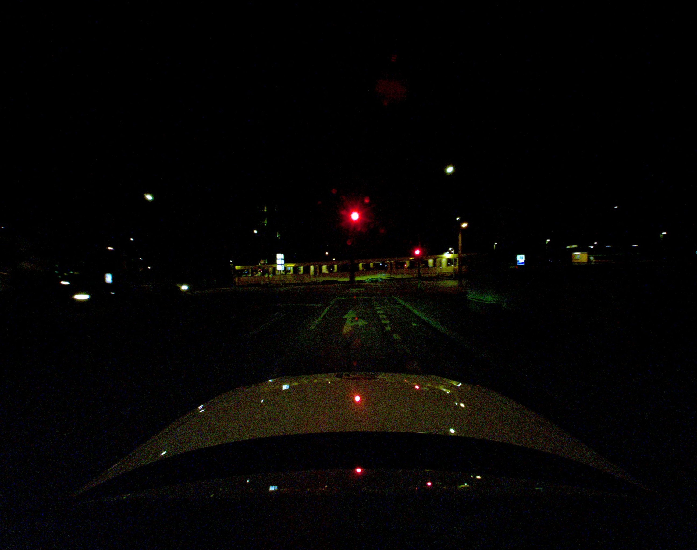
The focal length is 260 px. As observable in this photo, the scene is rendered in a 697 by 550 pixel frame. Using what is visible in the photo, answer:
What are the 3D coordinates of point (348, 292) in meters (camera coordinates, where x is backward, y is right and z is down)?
(-20.11, -0.41, 1.47)

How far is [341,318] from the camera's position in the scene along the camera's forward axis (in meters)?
8.56

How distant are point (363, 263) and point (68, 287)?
98.9 feet

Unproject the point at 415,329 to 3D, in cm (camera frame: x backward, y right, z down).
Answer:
(-687, 165, 145)

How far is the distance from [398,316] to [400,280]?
26446 mm

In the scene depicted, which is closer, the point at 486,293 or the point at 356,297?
the point at 486,293

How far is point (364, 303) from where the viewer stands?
501 inches

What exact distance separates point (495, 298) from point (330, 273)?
104 feet

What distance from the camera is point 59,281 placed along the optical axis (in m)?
11.4

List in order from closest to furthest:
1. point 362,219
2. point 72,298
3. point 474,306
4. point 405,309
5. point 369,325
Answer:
1. point 369,325
2. point 474,306
3. point 405,309
4. point 72,298
5. point 362,219

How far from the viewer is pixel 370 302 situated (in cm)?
1308

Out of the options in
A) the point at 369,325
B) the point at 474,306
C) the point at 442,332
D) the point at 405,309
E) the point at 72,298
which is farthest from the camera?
the point at 72,298

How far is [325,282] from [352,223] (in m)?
21.0

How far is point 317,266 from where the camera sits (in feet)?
128

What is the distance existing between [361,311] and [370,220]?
11676 millimetres

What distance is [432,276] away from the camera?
37.0 metres

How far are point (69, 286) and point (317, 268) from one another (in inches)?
1118

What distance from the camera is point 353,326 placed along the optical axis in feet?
23.6

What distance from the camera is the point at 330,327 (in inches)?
280

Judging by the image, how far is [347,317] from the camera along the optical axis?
8.67 m

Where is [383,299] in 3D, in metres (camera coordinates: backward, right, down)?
(-14.25, 1.62, 1.42)

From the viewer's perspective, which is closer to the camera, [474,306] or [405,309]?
[474,306]

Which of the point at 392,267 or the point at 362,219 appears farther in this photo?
the point at 392,267
